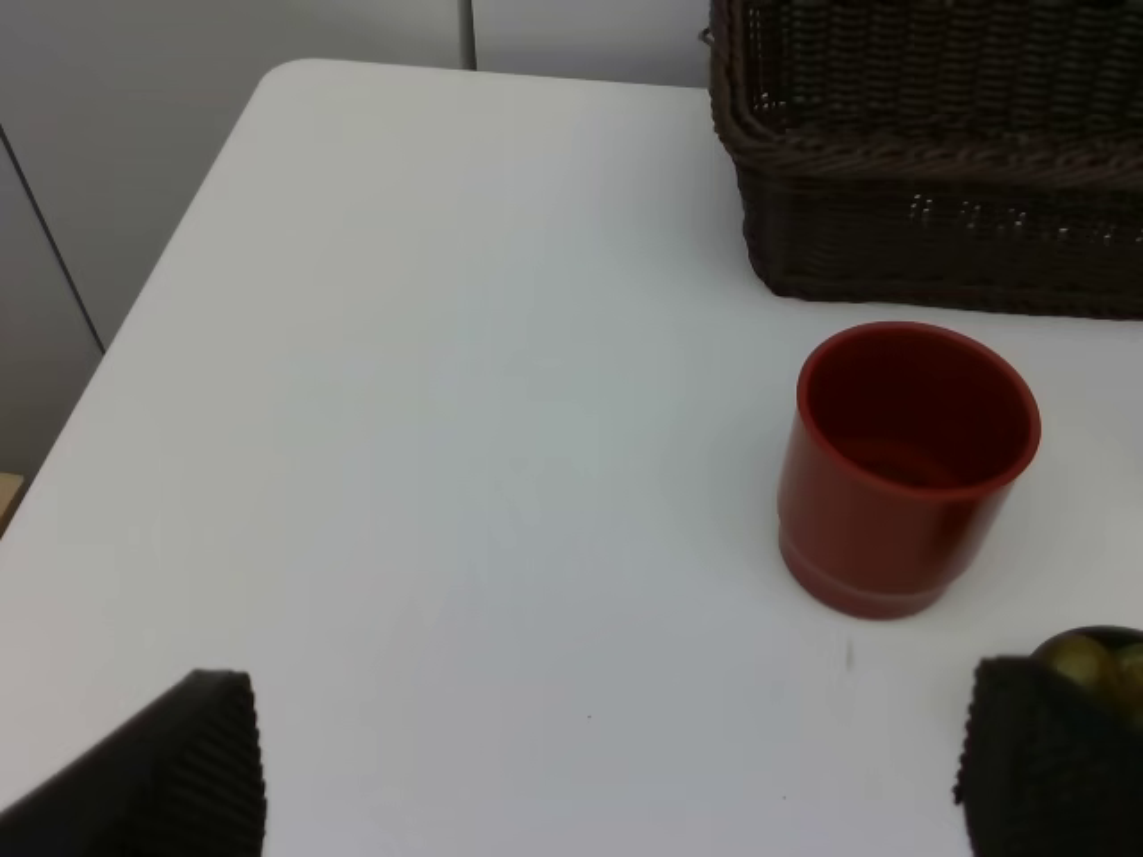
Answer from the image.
width (the cup)	7.3 centimetres
the cup estimated length	10.9 centimetres
